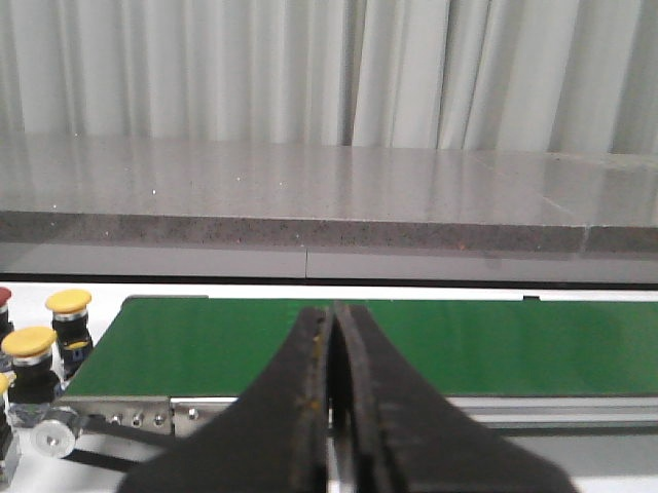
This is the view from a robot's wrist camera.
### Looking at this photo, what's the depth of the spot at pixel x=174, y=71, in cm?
~113.2 centimetres

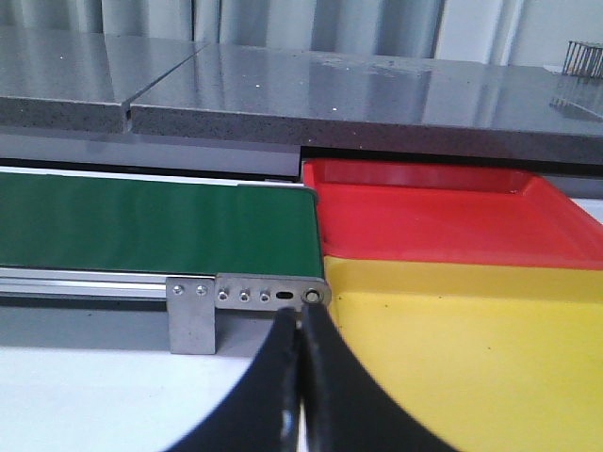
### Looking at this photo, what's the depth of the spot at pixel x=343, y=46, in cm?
~117.8 centimetres

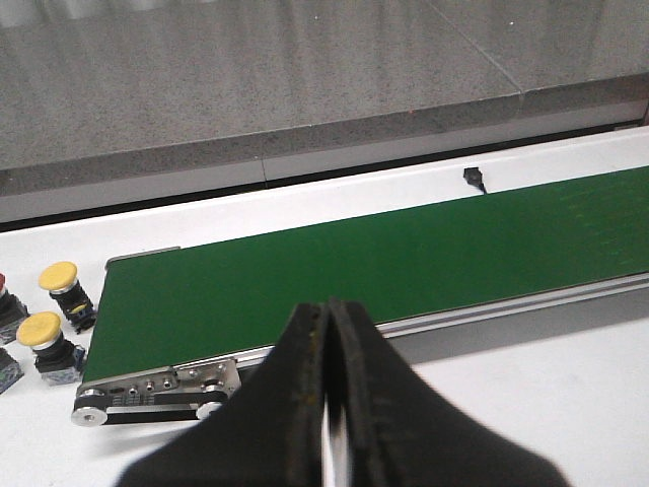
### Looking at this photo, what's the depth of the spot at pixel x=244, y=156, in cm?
~68.7 centimetres

